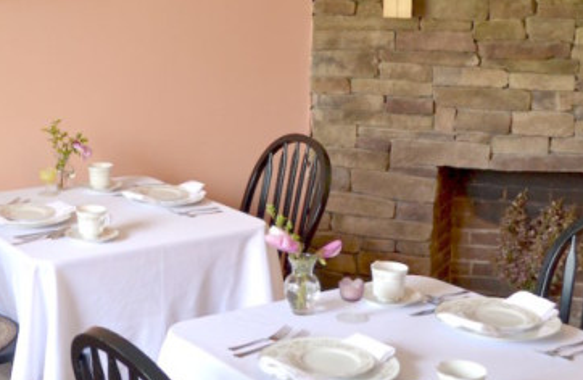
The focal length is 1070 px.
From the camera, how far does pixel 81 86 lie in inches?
142

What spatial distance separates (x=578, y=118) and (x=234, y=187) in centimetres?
129

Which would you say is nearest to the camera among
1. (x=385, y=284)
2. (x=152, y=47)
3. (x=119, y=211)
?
(x=385, y=284)

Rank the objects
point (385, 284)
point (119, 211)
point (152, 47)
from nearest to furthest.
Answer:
point (385, 284)
point (119, 211)
point (152, 47)

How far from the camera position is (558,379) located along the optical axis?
209 cm

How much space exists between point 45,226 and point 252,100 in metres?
1.31

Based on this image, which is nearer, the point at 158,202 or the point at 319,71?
the point at 158,202

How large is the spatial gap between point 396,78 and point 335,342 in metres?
2.09

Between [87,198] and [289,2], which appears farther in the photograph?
[289,2]

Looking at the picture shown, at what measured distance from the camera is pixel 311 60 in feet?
13.6

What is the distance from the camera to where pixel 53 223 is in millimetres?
2980

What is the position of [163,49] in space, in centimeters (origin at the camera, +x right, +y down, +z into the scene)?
(-46, -51, 380)

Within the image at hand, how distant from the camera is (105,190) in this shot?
3403 mm

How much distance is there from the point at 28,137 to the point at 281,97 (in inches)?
41.7

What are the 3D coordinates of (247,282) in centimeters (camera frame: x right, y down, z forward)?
(-13, 26, 306)

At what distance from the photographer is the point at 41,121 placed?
11.6 feet

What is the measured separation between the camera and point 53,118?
357 cm

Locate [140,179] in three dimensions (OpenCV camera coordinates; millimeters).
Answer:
(-508, -35, 3592)

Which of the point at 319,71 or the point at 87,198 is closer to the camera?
the point at 87,198

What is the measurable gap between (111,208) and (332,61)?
1277 millimetres

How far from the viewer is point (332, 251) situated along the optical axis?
7.74 feet

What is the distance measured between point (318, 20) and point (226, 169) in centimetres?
68

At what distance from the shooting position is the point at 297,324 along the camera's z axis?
7.63 feet
